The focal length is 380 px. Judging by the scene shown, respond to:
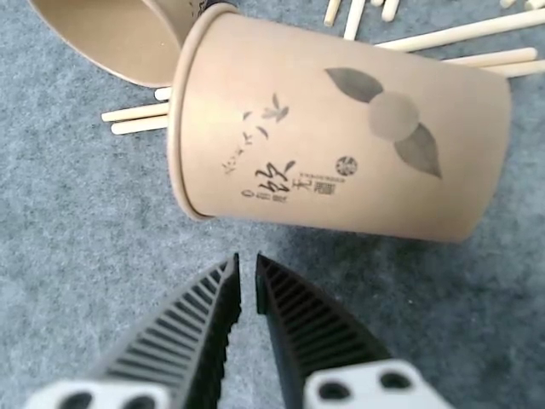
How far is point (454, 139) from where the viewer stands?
90 millimetres

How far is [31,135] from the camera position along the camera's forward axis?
0.652ft

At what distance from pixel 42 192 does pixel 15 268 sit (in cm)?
3.7

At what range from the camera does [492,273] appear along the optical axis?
130 millimetres

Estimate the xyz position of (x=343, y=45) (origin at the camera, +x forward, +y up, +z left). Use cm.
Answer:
(9.8, 4.1, -1.9)

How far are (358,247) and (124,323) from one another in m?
0.100

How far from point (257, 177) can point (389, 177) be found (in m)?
0.032

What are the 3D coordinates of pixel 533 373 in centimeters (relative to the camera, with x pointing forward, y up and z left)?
(12.0, -5.3, -8.3)

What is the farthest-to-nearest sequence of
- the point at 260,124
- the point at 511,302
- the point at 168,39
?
the point at 168,39 > the point at 511,302 > the point at 260,124

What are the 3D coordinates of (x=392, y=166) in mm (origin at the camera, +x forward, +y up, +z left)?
(91, 9, -29)

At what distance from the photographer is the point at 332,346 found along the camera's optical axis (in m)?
0.083

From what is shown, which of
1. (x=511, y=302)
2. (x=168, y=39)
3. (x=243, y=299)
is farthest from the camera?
(x=168, y=39)

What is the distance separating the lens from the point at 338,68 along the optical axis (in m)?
0.093

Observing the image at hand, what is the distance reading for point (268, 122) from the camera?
0.092m

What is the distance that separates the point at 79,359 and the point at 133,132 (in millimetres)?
102

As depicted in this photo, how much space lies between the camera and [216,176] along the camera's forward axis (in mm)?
100

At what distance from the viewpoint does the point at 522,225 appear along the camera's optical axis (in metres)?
0.132

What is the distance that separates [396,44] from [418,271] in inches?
3.44

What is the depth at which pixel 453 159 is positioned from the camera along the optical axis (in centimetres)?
9.0

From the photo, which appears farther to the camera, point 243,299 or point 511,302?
point 243,299

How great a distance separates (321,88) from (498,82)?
0.045m

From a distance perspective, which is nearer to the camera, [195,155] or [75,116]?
[195,155]

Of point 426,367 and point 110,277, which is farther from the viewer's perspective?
point 110,277
